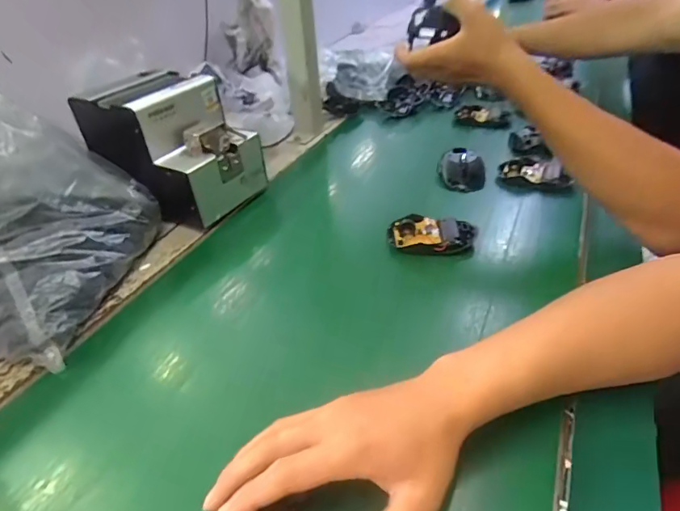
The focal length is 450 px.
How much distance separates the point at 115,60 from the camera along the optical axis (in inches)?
27.09

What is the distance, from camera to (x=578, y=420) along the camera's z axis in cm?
31.8

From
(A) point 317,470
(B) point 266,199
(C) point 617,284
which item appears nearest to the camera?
(A) point 317,470

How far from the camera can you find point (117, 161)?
1.849 ft

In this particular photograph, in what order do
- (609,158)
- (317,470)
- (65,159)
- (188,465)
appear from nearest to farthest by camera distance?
1. (317,470)
2. (609,158)
3. (65,159)
4. (188,465)

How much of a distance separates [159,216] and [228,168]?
0.341 ft

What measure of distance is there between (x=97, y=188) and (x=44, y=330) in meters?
0.17

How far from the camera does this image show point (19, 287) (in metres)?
0.40

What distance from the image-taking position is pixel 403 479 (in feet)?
0.86

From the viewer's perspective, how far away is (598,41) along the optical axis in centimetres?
84.0

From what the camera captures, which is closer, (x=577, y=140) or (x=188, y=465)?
(x=577, y=140)

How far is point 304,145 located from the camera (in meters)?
0.74

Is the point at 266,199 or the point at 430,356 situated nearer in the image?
the point at 430,356

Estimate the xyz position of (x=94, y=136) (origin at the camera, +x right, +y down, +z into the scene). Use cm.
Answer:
(-30.4, -14.8, 56.0)

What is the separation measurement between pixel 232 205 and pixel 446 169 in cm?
28.1

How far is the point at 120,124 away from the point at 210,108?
4.29 inches

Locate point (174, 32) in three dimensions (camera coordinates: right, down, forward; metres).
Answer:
(-0.331, -0.444, 0.901)

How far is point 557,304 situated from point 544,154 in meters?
0.36

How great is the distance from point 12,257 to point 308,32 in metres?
0.48

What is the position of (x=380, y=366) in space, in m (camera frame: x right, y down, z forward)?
(0.047, 0.128, 0.520)

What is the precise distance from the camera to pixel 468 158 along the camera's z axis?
0.62 meters

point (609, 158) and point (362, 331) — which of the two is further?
point (362, 331)

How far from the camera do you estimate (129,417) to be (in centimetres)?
51.3
